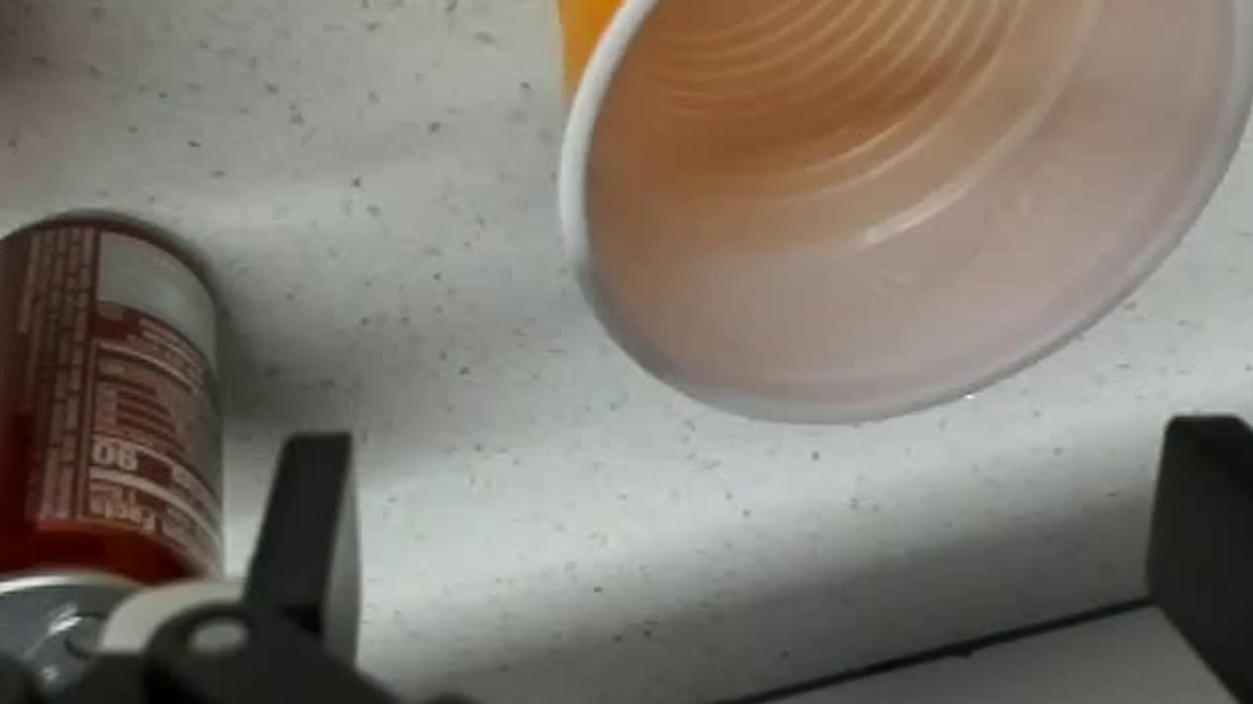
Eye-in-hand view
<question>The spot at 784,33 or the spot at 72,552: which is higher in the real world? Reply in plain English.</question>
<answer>The spot at 72,552 is higher.</answer>
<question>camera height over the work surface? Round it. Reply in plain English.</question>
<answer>It's 27cm up.</answer>
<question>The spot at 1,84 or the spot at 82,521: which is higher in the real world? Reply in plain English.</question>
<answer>It's the spot at 82,521.</answer>
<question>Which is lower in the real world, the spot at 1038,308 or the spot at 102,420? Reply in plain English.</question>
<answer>The spot at 102,420 is lower.</answer>
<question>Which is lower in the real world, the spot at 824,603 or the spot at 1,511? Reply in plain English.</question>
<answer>The spot at 824,603 is lower.</answer>
